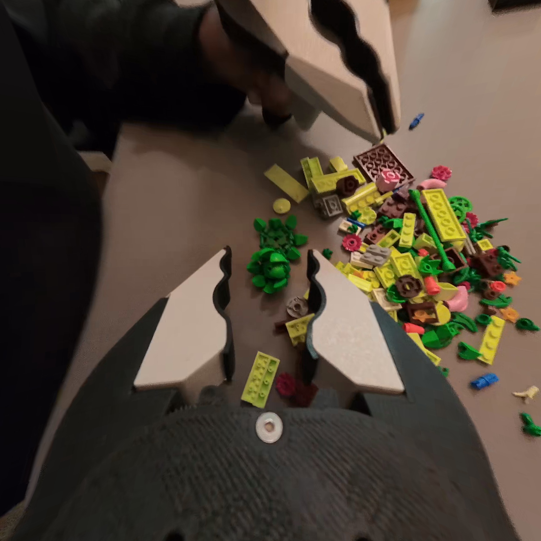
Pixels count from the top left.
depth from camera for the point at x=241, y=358 16.7 centimetres
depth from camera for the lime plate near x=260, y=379 15.5 centimetres
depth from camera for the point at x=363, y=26 11.6 centimetres
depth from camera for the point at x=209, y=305 8.8 centimetres
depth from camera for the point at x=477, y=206 18.3 centimetres
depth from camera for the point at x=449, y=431 5.3 centimetres
